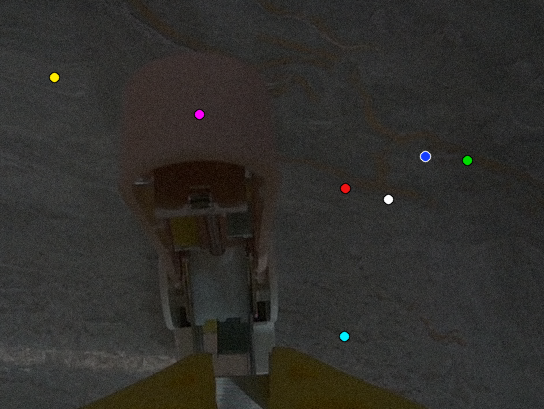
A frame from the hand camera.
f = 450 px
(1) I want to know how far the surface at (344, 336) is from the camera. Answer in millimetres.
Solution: 133 mm
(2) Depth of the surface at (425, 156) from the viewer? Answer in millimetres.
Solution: 130 mm
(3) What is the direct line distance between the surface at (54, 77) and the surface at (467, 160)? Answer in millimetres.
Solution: 116 mm
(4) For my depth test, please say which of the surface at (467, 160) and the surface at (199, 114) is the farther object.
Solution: the surface at (467, 160)
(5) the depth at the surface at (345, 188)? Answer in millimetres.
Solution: 128 mm
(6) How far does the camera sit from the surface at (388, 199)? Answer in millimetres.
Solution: 130 mm
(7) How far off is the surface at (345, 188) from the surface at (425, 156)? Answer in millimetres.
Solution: 24 mm
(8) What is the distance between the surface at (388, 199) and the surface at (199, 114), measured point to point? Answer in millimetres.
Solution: 83 mm
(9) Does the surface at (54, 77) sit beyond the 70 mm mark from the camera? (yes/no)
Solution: yes
